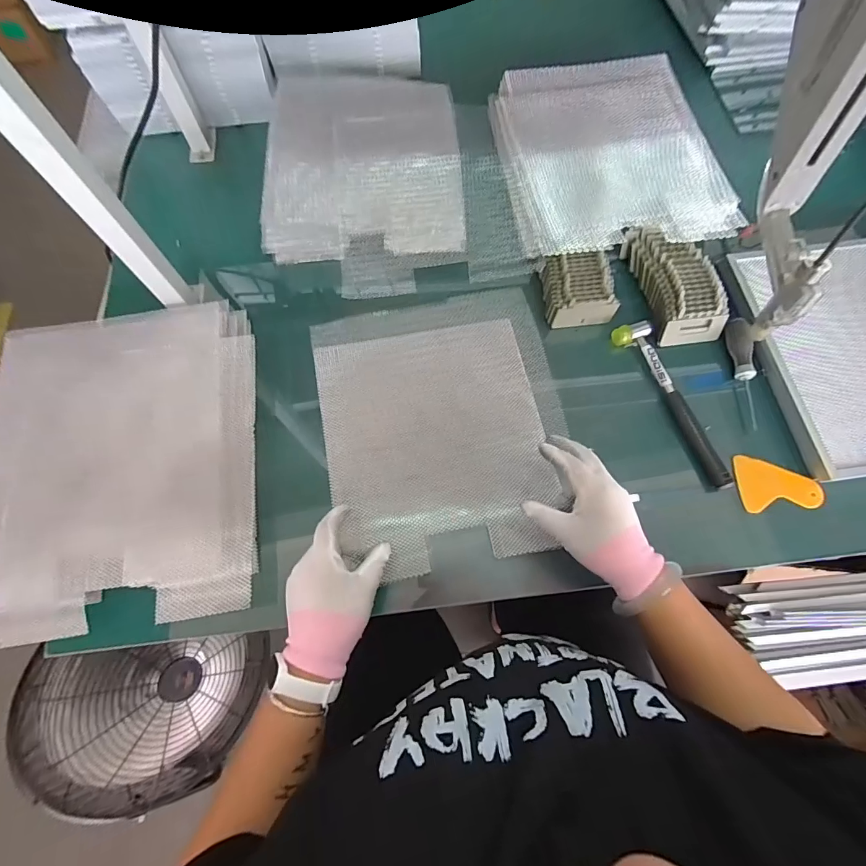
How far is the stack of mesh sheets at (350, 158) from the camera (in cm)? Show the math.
Edges: (263, 174), (462, 174)
Real span across the line of sight ~ 29.5 cm
Span in pixels = 462 - 263 = 199 px
Focal length ~ 420 px
Depth = focal length * real span / span in pixels = 420 * 29.5 / 199 = 62.3 cm
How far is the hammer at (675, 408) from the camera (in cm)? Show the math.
Edges: (622, 324), (732, 484)
Real span across the line of sight ~ 25.6 cm
Span in pixels = sqrt((732 - 622)**2 + (484 - 324)**2) = 194 px
Depth = focal length * real span / span in pixels = 420 * 25.6 / 194 = 55.4 cm
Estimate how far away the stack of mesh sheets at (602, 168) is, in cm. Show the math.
Edges: (504, 173), (712, 150)
Real span across the line of sight ~ 32.3 cm
Span in pixels = sqrt((712 - 504)**2 + (173 - 150)**2) = 209 px
Depth = focal length * real span / span in pixels = 420 * 32.3 / 209 = 64.9 cm
